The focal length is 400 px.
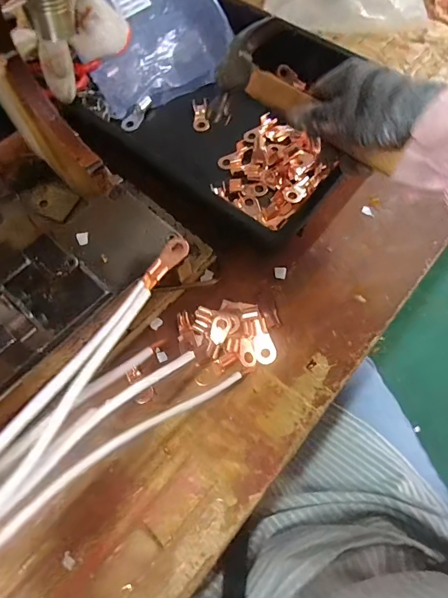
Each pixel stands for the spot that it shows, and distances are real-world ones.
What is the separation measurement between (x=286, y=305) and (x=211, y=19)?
35.8cm

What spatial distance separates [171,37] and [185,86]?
2.11 inches

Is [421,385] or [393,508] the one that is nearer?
[393,508]

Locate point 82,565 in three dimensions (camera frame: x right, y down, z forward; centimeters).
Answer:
(-10.9, 20.6, 31.0)

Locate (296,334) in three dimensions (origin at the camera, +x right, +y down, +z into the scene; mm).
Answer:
(68, 33, 374)

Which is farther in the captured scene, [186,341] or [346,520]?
[346,520]

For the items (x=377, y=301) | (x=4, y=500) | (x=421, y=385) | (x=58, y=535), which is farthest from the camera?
(x=421, y=385)

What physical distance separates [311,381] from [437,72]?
42.4 cm

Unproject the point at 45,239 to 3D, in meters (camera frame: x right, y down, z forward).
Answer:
(-0.143, -0.048, 0.321)

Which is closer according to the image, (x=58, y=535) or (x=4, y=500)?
(x=4, y=500)

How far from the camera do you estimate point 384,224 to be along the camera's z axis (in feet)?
1.373

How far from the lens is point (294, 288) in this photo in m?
0.396

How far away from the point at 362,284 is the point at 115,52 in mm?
358

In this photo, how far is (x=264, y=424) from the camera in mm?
346

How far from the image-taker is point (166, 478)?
33.3cm

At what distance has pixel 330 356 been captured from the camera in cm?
36.6

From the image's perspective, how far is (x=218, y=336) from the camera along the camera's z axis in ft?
1.219

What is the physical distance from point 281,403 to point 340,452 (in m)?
0.229

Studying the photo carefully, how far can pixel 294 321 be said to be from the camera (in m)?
0.379

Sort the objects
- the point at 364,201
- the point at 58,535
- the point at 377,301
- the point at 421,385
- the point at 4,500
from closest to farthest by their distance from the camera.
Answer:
the point at 4,500 → the point at 58,535 → the point at 377,301 → the point at 364,201 → the point at 421,385

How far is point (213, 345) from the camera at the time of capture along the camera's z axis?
0.368 meters

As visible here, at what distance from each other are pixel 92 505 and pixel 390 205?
0.398 m

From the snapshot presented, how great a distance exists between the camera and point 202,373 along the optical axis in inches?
14.30
